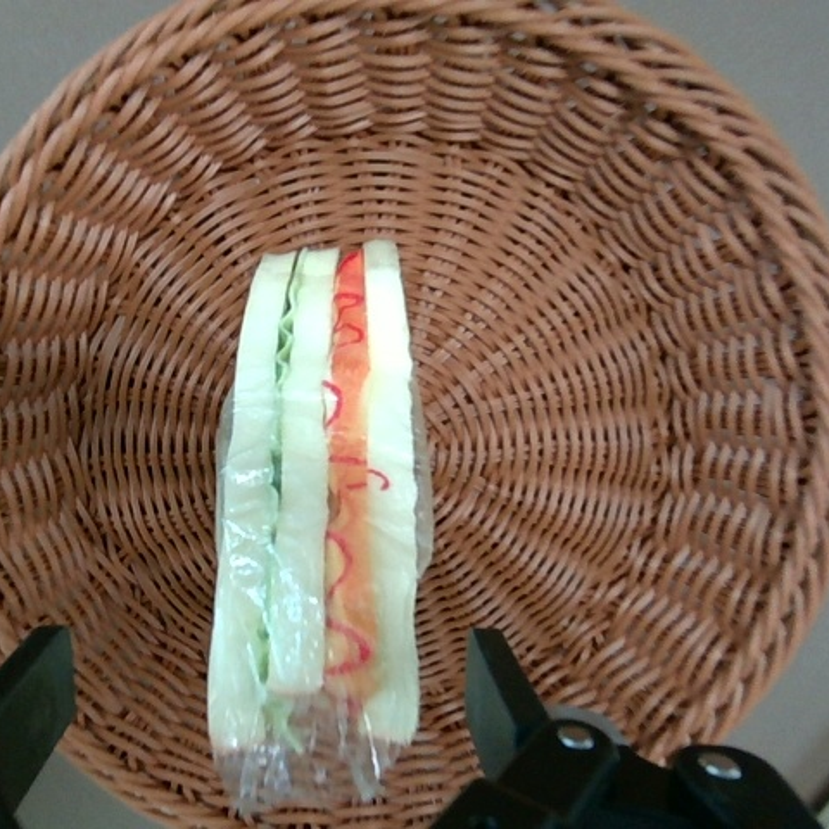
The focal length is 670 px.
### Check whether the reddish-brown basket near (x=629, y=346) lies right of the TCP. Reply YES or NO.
YES

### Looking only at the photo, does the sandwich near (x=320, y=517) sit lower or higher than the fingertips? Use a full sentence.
In the photo, the sandwich near (x=320, y=517) appears higher than the fingertips.

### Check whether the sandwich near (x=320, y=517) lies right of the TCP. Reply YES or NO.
YES

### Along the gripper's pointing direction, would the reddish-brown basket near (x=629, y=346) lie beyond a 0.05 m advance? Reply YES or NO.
YES

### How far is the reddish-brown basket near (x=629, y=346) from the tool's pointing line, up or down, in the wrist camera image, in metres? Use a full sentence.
Viewed through the wrist-mounted camera, the reddish-brown basket near (x=629, y=346) is displaced vertically from the gripper's boresight by 0.066 m up.

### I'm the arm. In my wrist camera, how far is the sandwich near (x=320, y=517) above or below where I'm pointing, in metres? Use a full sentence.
The up/down offset of the sandwich near (x=320, y=517) from the tool axis, in the gripper's own frame, is 0.030 m up.

